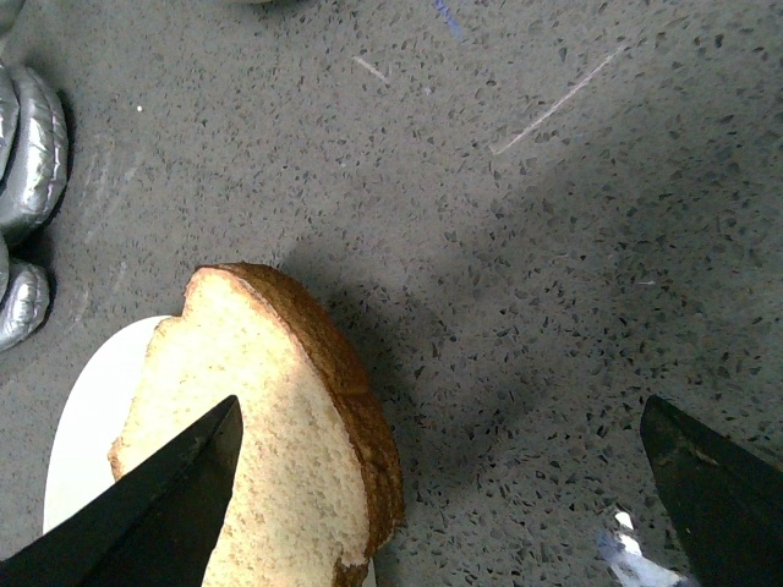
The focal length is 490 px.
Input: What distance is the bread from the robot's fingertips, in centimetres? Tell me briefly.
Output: roughly 4.2 cm
